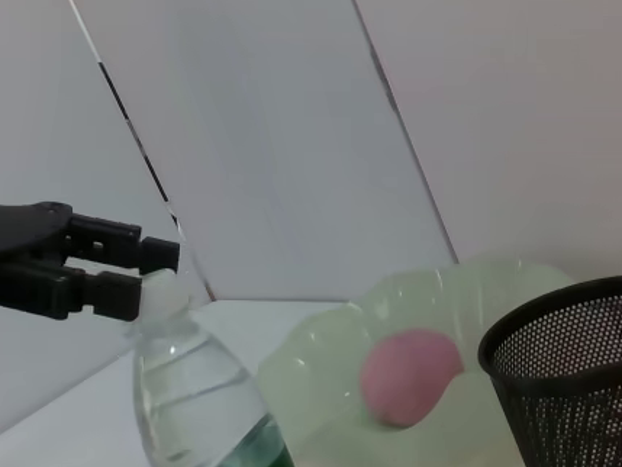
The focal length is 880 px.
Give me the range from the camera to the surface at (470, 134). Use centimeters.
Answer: Approximately 60.7cm.
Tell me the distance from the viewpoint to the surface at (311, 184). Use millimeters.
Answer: It's roughly 767mm from the lens.
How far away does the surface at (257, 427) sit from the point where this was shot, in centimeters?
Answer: Around 38.8cm.
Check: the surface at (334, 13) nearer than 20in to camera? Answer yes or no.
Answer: no
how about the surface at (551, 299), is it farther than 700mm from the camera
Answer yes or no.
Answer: no
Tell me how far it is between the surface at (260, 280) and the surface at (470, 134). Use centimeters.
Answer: Approximately 36.1cm.
